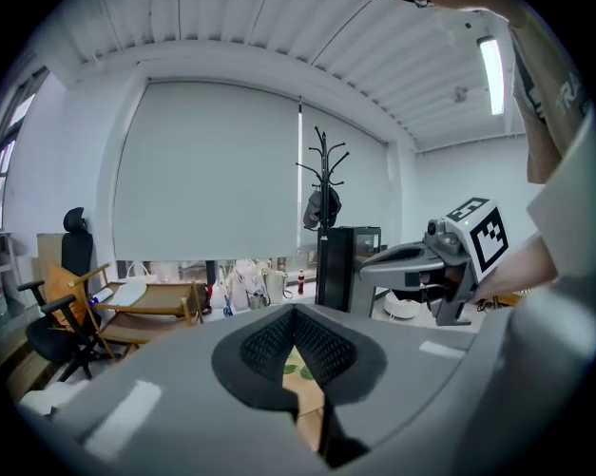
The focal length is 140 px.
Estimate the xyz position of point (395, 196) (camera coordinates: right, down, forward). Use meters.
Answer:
(1.701, -0.720, 2.163)

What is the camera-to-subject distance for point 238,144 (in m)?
1.15

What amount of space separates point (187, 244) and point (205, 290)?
415 millimetres

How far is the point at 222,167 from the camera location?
1.11 metres

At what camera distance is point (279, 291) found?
124.3 cm

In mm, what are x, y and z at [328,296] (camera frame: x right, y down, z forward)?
(263, 510, 1179)

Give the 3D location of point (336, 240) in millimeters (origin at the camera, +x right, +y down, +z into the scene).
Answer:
(304, 23, 1099)

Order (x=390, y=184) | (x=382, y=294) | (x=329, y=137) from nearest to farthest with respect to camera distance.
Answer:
(x=329, y=137) → (x=382, y=294) → (x=390, y=184)

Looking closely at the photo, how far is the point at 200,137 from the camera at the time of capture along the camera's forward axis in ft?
3.22

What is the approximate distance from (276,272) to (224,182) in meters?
0.93

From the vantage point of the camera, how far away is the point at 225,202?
1.16 m

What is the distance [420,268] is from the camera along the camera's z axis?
0.462 feet

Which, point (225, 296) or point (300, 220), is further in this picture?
point (300, 220)

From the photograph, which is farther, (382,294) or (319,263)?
(382,294)

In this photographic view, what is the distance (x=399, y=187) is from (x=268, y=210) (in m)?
2.25

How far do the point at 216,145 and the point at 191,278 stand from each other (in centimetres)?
145.6

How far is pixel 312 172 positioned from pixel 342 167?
0.48 metres

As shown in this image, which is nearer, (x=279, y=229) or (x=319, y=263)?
(x=319, y=263)

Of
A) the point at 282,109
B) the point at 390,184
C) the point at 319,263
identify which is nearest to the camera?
the point at 319,263

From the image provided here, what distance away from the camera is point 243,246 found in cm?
126.2

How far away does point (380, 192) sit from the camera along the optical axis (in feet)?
6.90

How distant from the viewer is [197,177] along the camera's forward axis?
1025 millimetres

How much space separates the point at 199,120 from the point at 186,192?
725 mm
